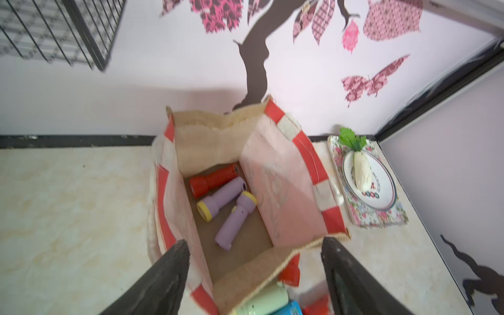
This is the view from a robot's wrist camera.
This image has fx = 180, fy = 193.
The lilac flashlight at x=221, y=197 is on the left or the right of the end effector? left
Work out how far left or right the red flashlight at x=215, y=180 is from the claw. Answer in millimeters. Use signs: + is right. -92
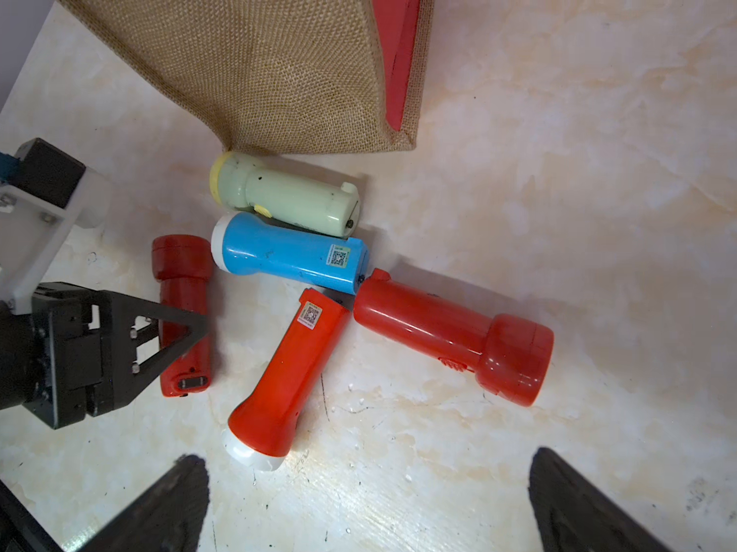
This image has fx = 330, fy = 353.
The small white QR-code sticker at x=312, y=315 is on the left or the right of the end effector? left
Work out how far left or right the bright red plastic flashlight at x=450, y=332 is from the claw. Answer in millimeters. Count right as positive. 49
